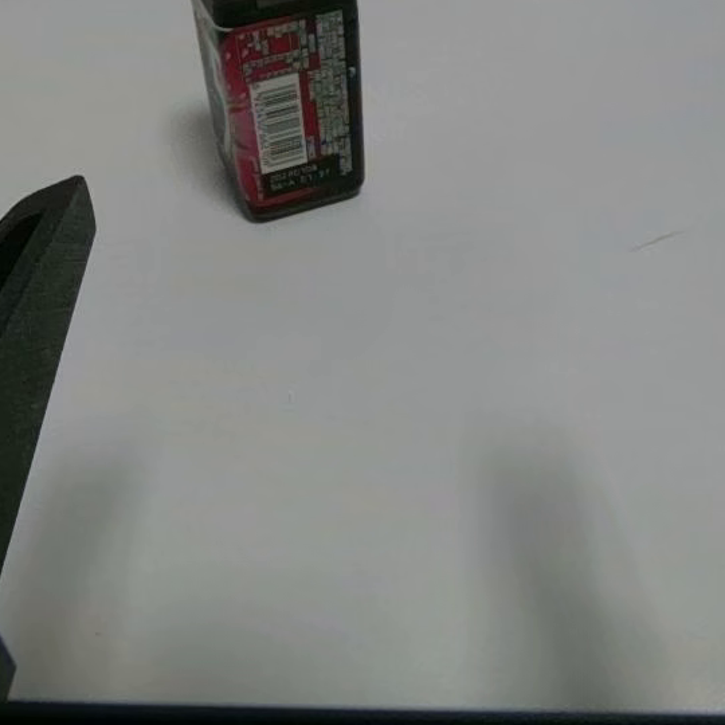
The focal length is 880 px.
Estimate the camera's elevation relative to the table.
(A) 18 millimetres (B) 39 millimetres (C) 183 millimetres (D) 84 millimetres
C
